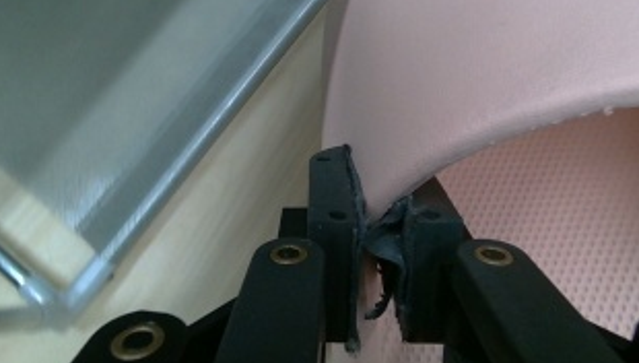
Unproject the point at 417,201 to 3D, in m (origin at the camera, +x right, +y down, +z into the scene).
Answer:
(0.019, 0.004, 0.087)

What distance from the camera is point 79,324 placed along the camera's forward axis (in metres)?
0.211

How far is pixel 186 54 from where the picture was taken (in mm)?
231

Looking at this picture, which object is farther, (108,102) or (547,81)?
(108,102)

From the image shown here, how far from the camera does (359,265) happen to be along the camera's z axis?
8.4 centimetres

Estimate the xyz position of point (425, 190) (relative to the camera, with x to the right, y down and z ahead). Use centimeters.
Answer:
(2.2, 0.2, 9.1)

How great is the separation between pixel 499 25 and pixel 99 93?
21.1 centimetres

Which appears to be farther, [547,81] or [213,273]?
[213,273]

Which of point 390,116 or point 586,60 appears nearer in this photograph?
point 586,60

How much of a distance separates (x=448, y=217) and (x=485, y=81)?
2.5cm

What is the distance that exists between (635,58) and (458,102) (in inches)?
1.06

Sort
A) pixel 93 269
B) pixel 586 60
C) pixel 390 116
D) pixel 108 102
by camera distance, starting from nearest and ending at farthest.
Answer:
pixel 586 60 < pixel 390 116 < pixel 93 269 < pixel 108 102

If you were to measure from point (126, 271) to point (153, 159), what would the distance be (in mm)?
54

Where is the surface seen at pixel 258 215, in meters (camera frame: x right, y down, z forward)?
(-0.030, 0.016, 0.220)

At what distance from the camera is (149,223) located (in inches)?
8.50

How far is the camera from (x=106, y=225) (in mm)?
211

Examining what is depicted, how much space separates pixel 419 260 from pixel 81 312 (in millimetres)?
186

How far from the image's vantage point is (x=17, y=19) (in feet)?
0.785

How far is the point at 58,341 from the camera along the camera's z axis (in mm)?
210

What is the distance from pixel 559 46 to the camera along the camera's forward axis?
0.071 m

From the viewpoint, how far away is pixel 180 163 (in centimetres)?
21.5

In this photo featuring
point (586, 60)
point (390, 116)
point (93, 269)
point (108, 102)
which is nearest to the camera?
point (586, 60)

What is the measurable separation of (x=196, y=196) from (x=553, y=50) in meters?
0.182
